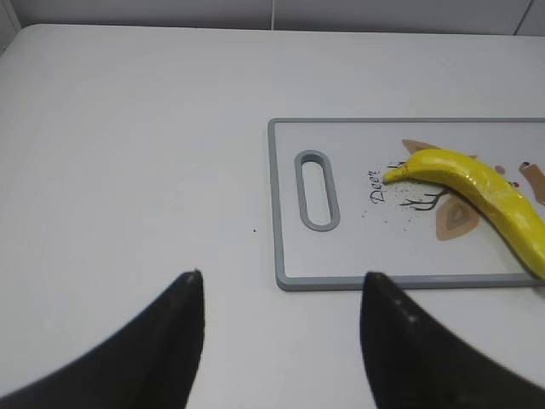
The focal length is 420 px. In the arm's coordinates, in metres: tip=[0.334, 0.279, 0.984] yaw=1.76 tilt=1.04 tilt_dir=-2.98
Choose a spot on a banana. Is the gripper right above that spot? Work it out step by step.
Banana: at (472, 178)
Where the gripper would land: below the picture
Error right in the picture ≈ 0.204 m
Error up in the picture ≈ 0.227 m
Picture right, in the arm's axes = (cos(yaw), sin(yaw)) = (cos(1.76), sin(1.76)) = (-0.188, 0.982)
Picture up, in the arm's axes = (-sin(yaw), cos(yaw)) = (-0.982, -0.188)
Move = error right * picture right + error up * picture up = 0.204 * (-0.188, 0.982) + 0.227 * (-0.982, -0.188) = (-0.261, 0.158) m
Goal = tip + move = (0.334, 0.279) + (-0.261, 0.158) = (0.073, 0.437) m
Distance to move = sqrt((-0.261)^2 + 0.158^2) = 0.305 m
Lined up (within 0.02 m)? 0.305 >= 0.02, so no
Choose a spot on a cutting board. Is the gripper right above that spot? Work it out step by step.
Cutting board: at (417, 232)
Where the gripper would land: below the picture
Error right in the picture ≈ 0.149 m
Error up in the picture ≈ 0.179 m
Picture right, in the arm's axes = (cos(yaw), sin(yaw)) = (cos(1.76), sin(1.76)) = (-0.188, 0.982)
Picture up, in the arm's axes = (-sin(yaw), cos(yaw)) = (-0.982, -0.188)
Move = error right * picture right + error up * picture up = 0.149 * (-0.188, 0.982) + 0.179 * (-0.982, -0.188) = (-0.204, 0.113) m
Goal = tip + move = (0.334, 0.279) + (-0.204, 0.113) = (0.130, 0.392) m
Distance to move = sqrt((-0.204)^2 + 0.113^2) = 0.233 m
Lined up (within 0.02 m)? 0.233 >= 0.02, so no
